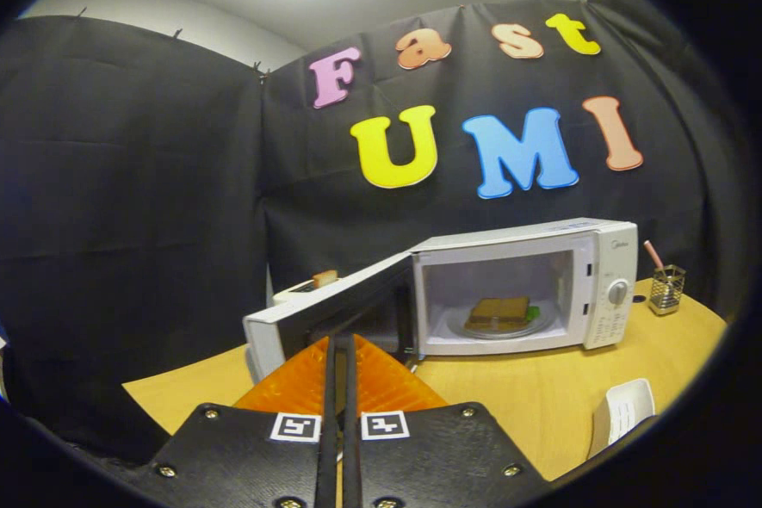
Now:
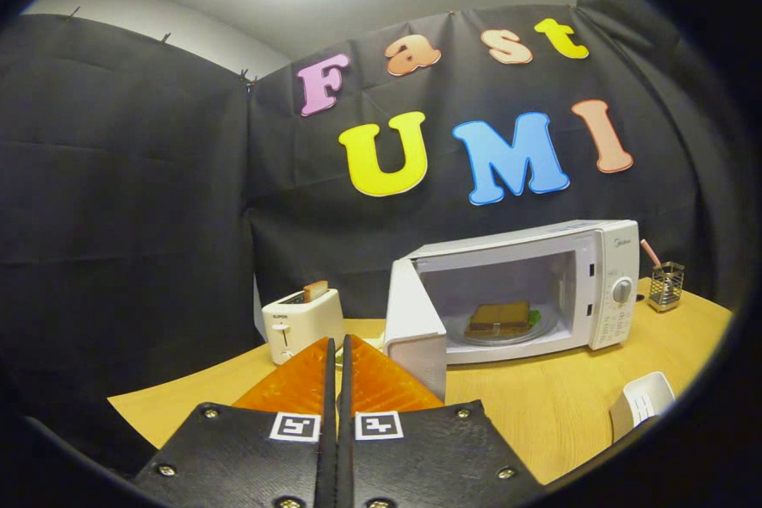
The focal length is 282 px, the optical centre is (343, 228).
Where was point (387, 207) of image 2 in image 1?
[397, 199]
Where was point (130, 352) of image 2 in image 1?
[144, 339]
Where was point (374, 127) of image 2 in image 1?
[385, 120]
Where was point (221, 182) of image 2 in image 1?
[235, 173]
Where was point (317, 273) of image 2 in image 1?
[328, 262]
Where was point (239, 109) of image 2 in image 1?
[253, 102]
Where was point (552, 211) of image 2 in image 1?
[560, 207]
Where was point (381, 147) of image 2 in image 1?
[391, 140]
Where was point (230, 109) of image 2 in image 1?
[243, 102]
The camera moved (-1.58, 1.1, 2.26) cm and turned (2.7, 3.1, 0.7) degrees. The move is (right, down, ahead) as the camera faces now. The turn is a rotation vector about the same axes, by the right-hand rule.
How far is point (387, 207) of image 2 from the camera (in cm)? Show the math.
Same point in image 1: (397, 199)
Lens distortion: small
With the camera's turn undone = (397, 199) rotated by (-2.7, -3.1, -0.7) degrees = (381, 212)
Shift in x = 381 - 387 = -6 px, too small to triangulate
Depth: about 90.6 cm
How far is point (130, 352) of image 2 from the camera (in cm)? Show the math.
Same point in image 1: (144, 339)
Lens distortion: too large to triangulate
Depth: about 58.0 cm
